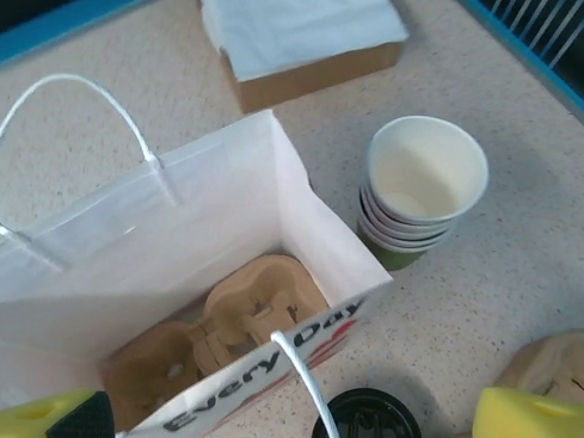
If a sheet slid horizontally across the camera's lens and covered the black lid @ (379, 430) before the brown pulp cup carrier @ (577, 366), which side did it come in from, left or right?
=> left
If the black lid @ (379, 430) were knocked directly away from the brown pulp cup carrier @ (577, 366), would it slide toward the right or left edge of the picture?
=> left
